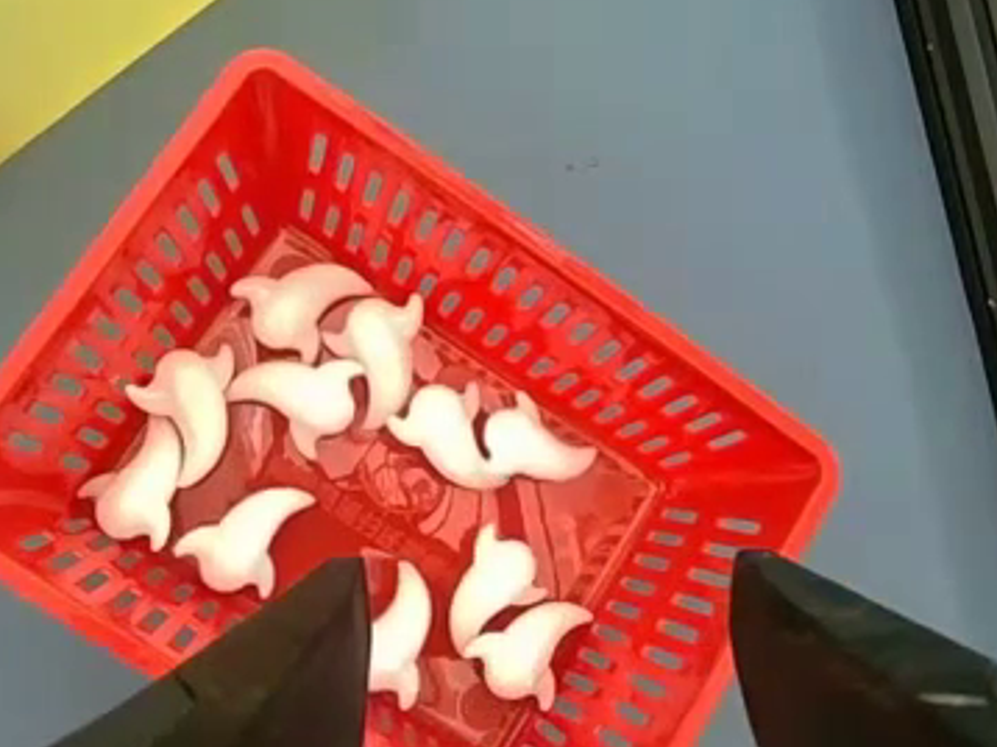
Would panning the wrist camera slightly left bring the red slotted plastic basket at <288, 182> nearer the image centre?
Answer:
yes
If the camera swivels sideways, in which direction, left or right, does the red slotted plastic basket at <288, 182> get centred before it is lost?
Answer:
left
